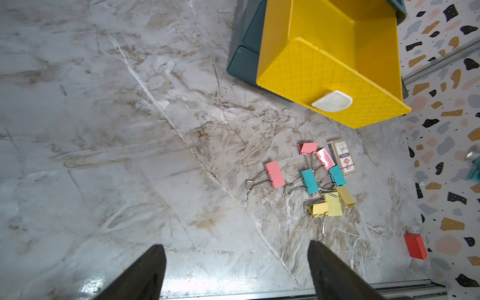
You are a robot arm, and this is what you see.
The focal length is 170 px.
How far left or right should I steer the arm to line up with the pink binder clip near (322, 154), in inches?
8.3 in to the right
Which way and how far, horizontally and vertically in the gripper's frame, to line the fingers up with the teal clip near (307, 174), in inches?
6.2 in to the right, 4.6 in down
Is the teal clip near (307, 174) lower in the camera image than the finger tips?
no
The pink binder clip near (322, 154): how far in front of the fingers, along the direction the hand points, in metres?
0.311 m
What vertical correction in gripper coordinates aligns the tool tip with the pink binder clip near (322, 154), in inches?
3.8 in down
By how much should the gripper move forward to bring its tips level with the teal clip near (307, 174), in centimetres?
25.8 cm
